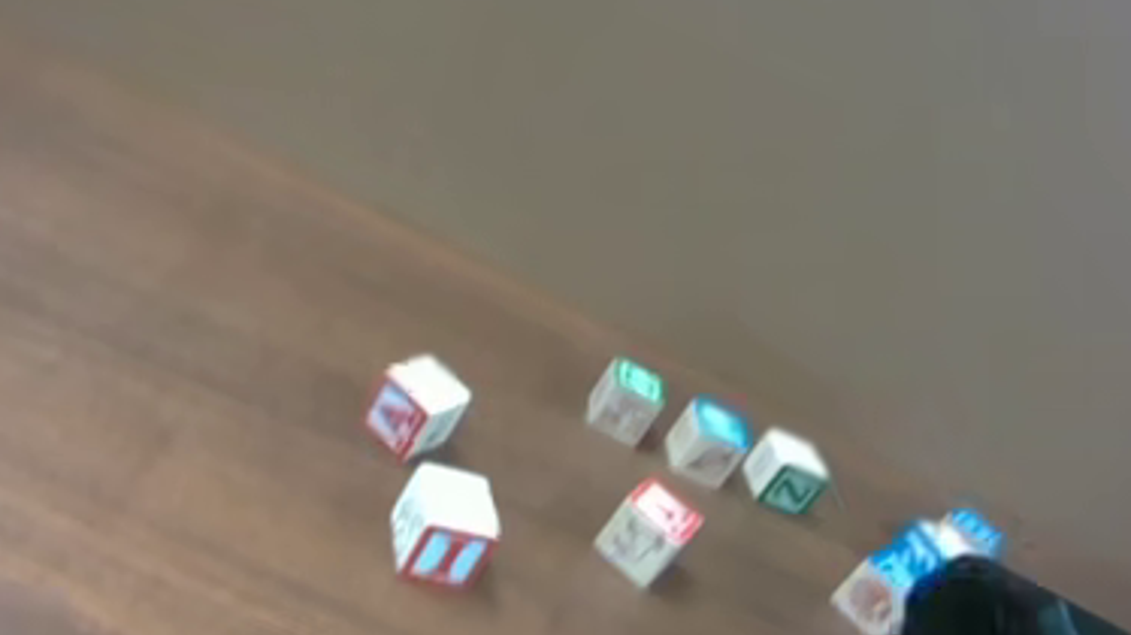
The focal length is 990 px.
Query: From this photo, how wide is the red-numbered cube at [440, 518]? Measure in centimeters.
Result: 4.0 cm.
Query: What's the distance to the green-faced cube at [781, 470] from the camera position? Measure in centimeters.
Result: 53.1 cm.
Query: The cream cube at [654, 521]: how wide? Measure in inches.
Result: 1.2 in.
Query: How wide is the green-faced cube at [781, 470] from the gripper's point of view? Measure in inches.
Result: 1.7 in.
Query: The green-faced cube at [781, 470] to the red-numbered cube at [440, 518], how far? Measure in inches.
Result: 9.9 in.
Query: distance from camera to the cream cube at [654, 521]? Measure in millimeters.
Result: 420 mm.
